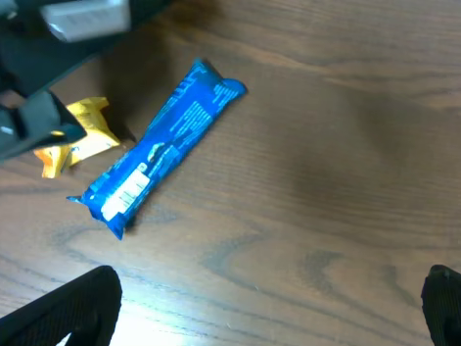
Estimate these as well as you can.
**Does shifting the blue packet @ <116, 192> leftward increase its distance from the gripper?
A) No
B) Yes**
B

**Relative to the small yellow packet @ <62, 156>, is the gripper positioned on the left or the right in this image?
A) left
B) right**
B

